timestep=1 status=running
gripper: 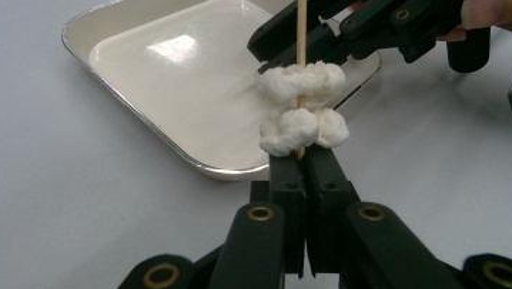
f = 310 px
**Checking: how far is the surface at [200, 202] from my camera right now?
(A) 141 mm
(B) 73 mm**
(A) 141 mm

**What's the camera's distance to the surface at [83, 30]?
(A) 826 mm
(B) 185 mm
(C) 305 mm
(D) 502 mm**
(B) 185 mm

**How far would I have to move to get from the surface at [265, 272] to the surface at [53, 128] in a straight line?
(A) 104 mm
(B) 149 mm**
(B) 149 mm

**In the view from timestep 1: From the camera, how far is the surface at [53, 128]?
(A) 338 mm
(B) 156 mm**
(B) 156 mm

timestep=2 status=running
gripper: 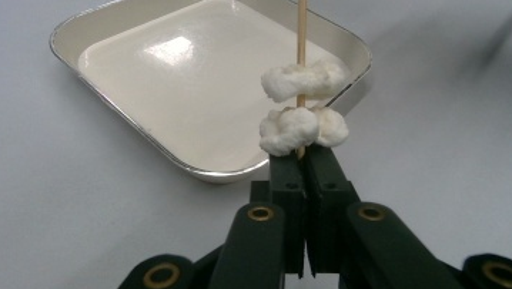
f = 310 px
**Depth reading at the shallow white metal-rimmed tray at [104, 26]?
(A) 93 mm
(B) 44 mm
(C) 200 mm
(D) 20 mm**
(C) 200 mm

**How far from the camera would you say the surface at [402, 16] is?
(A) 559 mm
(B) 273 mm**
(B) 273 mm

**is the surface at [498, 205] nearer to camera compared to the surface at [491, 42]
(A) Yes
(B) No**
(A) Yes

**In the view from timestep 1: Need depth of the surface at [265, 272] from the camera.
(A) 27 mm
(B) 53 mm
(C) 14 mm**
(B) 53 mm

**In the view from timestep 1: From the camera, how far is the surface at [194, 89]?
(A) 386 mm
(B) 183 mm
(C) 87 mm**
(B) 183 mm

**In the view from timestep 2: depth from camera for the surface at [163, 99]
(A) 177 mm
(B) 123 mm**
(A) 177 mm

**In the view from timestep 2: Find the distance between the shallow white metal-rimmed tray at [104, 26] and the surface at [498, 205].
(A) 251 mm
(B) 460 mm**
(A) 251 mm

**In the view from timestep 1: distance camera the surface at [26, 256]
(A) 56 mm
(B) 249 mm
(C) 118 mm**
(C) 118 mm

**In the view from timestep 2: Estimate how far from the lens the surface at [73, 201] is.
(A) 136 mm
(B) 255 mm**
(A) 136 mm

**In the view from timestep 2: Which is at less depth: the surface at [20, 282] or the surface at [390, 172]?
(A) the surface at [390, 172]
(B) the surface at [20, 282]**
(B) the surface at [20, 282]

